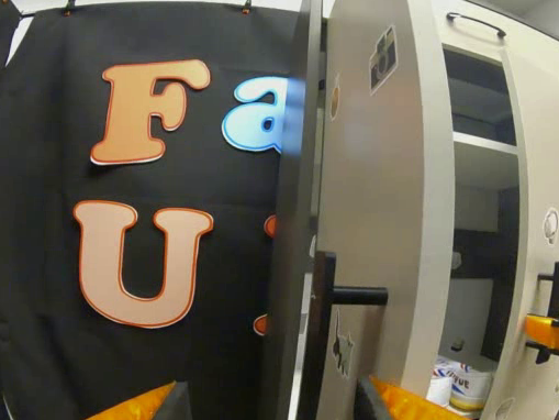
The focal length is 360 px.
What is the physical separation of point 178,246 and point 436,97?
0.684 meters

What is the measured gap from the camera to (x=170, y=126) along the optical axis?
76.7cm

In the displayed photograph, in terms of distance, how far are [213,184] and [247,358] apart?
1.524ft

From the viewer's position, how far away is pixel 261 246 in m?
0.777

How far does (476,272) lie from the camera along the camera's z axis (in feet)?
2.293

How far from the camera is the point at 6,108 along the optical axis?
0.668 metres

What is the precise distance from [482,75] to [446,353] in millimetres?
661

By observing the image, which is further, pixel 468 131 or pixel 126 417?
pixel 468 131

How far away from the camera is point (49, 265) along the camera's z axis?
67.9cm

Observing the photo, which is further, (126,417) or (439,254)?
(439,254)

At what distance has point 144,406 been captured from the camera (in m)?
0.111

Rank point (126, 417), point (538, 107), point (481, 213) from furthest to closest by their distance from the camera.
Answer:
point (481, 213) > point (538, 107) > point (126, 417)

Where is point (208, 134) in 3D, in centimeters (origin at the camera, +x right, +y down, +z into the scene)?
(-16.4, -19.8, 78.2)

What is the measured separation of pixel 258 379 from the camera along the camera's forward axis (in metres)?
0.743

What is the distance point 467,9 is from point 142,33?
78.4cm

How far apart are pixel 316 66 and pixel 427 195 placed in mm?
324

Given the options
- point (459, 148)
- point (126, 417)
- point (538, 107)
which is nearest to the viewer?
point (126, 417)

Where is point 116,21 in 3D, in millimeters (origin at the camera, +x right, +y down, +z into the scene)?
(-451, -608, 778)

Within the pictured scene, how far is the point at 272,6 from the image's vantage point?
3.056 feet

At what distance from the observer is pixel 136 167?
0.742 metres

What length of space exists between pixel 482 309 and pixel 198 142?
0.798 meters

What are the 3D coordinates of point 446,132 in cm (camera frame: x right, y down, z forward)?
(7.4, -4.0, 14.1)

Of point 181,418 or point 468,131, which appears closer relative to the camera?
point 181,418
